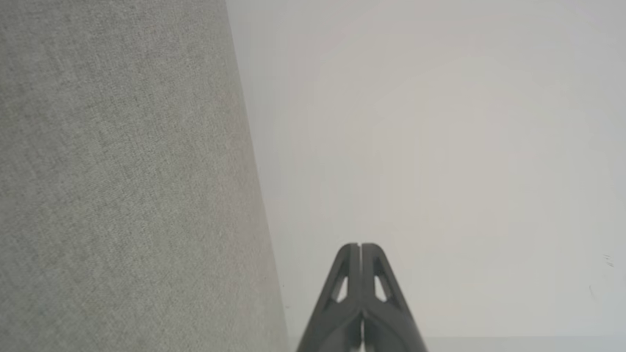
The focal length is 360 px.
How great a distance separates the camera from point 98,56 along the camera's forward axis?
0.19m

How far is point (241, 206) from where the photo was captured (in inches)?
14.01

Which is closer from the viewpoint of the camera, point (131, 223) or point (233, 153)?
point (131, 223)

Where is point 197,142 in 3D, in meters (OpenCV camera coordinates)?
(-0.084, -0.024, 0.280)

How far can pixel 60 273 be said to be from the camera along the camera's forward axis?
166mm

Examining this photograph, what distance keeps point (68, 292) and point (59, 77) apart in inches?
3.71

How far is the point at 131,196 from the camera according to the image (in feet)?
0.69

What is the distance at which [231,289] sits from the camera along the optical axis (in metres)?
0.32

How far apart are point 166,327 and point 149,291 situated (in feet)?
0.10

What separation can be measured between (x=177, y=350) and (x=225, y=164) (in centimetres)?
15.0

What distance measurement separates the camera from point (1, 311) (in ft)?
0.47

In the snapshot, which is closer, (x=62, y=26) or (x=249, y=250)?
(x=62, y=26)

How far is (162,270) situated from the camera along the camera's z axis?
0.756 feet

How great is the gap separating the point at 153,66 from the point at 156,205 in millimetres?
85

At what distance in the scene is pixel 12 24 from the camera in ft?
0.50

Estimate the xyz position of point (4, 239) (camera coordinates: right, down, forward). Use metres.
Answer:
(-0.115, 0.024, 0.145)

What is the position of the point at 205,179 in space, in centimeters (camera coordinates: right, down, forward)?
(-8.1, 0.3, 28.7)

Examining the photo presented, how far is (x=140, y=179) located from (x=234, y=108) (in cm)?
15.5

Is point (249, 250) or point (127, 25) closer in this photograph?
point (127, 25)

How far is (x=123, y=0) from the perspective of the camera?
0.699ft

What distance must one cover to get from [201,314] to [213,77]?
18.9 cm
